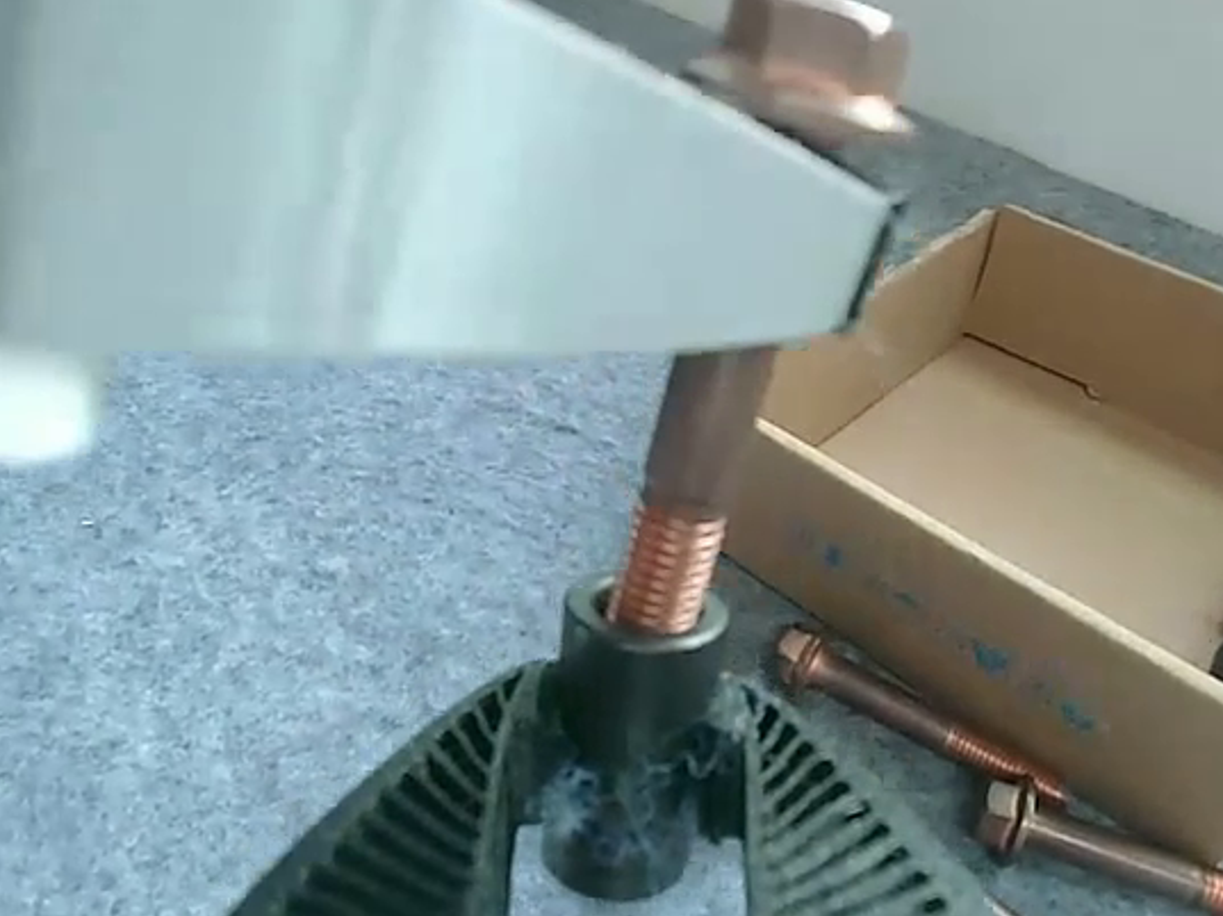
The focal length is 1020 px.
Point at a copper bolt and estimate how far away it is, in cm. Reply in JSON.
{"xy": [809, 666], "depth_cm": 25.1}
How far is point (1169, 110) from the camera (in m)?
0.45
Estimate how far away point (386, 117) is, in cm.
5.5
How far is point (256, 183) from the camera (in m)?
0.05
